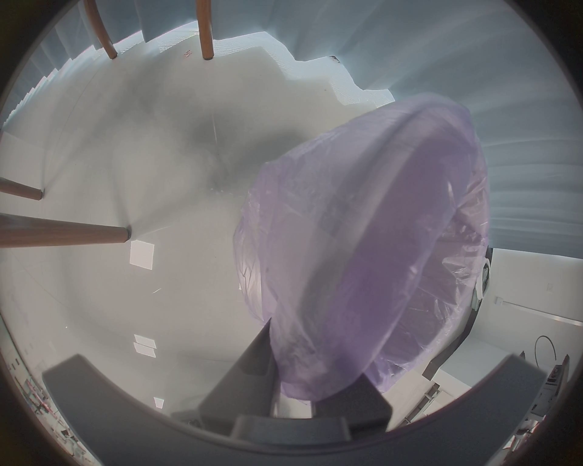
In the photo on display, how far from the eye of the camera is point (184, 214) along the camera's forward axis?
0.236m

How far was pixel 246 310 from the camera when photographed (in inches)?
11.02

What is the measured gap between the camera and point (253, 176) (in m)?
0.269

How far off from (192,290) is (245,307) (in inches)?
4.12

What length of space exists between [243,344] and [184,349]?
0.128 meters

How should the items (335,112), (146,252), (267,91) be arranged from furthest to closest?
(335,112) > (267,91) > (146,252)

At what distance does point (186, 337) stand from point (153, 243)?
19.7 centimetres

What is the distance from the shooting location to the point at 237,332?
0.275m

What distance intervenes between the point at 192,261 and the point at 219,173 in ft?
0.533

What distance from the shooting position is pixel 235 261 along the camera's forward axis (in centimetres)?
27.0

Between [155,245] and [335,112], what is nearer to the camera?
[155,245]

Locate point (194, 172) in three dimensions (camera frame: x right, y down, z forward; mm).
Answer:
(-169, -107, 236)

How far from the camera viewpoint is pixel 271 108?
266 mm

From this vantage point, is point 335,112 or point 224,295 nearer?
point 224,295

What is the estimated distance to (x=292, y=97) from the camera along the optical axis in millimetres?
277

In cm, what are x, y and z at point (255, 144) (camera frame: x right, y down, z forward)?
(-6.7, -16.6, 26.5)

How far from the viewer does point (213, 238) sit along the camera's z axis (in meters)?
0.255

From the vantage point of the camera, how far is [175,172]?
0.739 feet

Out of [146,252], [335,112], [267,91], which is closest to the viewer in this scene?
[146,252]

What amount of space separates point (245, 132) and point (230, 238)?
0.658ft

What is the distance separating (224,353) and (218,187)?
0.338 metres

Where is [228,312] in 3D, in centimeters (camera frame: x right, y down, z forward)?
(-12.1, 15.0, 26.9)

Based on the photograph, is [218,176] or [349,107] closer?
[218,176]
